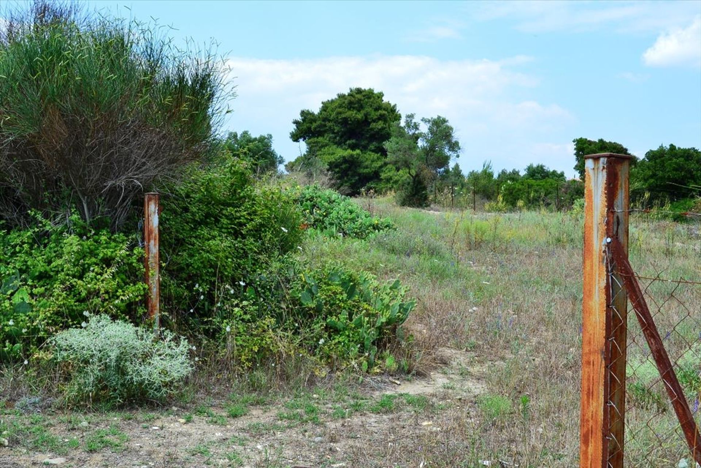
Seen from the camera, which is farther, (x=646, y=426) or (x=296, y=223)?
(x=296, y=223)

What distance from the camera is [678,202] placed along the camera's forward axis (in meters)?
19.2

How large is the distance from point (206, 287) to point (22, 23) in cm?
371

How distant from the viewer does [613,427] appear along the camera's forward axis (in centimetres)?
308

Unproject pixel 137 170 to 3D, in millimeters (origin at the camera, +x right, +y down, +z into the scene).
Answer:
(-1930, -576, 6031)

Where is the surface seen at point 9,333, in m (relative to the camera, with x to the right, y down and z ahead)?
(-2.86, 0.84, 5.61)

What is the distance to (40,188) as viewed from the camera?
6.32m

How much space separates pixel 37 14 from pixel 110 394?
7.18 metres

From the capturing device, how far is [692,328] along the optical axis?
712cm

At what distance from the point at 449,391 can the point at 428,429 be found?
1181mm

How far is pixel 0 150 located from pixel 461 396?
15.1ft

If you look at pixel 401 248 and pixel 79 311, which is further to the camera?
pixel 401 248

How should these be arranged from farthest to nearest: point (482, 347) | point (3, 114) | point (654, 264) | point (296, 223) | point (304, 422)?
point (654, 264) > point (296, 223) > point (482, 347) > point (3, 114) > point (304, 422)

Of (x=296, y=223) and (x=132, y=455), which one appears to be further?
(x=296, y=223)

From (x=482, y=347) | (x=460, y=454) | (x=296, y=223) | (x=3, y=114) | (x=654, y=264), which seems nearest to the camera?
(x=460, y=454)

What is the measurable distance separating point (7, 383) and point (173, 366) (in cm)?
139

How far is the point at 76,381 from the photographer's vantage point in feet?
16.8

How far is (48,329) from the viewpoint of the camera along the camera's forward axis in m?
5.56

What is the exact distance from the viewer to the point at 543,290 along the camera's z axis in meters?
8.99

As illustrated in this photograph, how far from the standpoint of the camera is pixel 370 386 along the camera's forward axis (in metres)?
5.82

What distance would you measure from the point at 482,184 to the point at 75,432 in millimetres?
22326

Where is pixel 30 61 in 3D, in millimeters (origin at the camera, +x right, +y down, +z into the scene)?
(-2746, -1480, 5723)

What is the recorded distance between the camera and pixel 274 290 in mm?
6742
